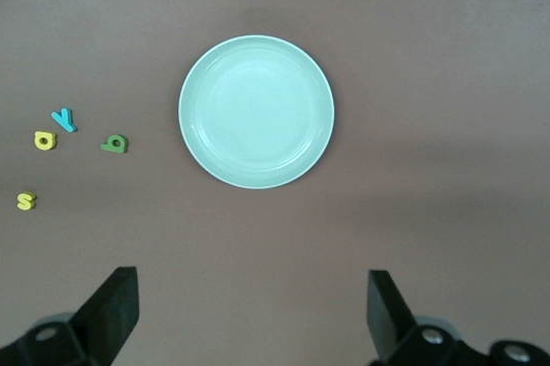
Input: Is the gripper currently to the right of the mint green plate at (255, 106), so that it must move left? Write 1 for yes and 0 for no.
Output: 1
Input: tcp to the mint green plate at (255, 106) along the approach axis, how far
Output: About 0.366 metres, forward only.
